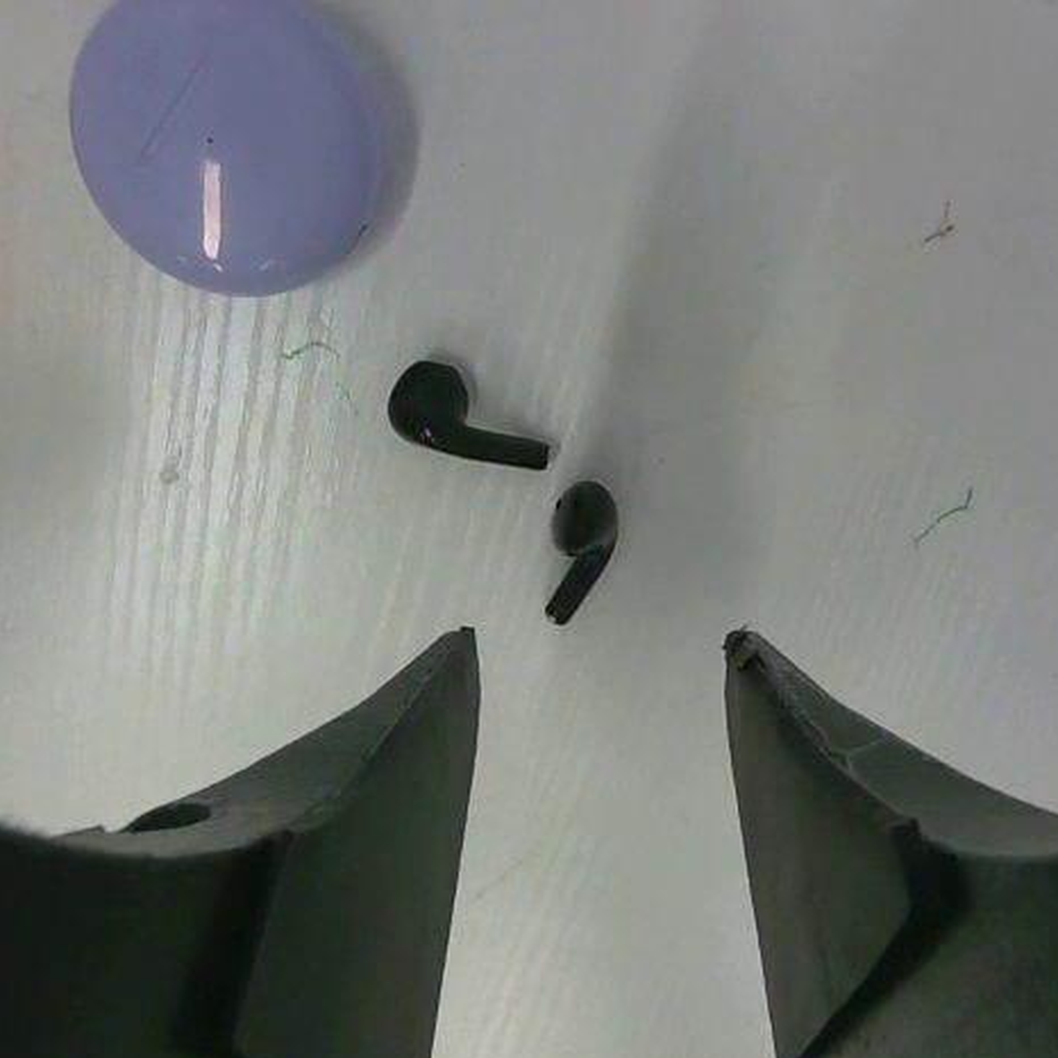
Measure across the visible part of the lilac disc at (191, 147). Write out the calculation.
True size ~ 4.9 cm
Opposite edges: (76, 147), (382, 147)
Size in the image = 382 - 76 = 306 px
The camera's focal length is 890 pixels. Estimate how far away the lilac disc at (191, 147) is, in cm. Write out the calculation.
Depth = focal length * true size / size in the image = 890 * 4.9 / 306 = 14.3 cm
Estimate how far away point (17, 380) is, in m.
0.171
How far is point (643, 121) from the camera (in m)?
0.161
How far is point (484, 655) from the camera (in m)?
0.196
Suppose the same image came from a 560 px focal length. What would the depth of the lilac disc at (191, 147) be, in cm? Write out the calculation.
Depth = focal length * true size / size in the image = 560 * 4.9 / 306 = 9.0 cm
